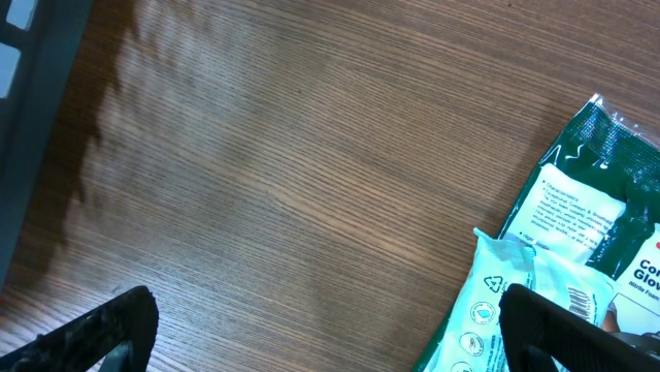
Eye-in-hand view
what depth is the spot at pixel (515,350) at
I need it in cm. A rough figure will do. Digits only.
9
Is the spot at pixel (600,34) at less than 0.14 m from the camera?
No
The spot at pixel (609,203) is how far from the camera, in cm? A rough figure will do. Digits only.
20
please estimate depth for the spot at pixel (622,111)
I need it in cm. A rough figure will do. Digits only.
21
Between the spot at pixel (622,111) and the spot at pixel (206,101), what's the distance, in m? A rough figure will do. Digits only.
0.26
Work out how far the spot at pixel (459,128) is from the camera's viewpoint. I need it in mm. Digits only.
210
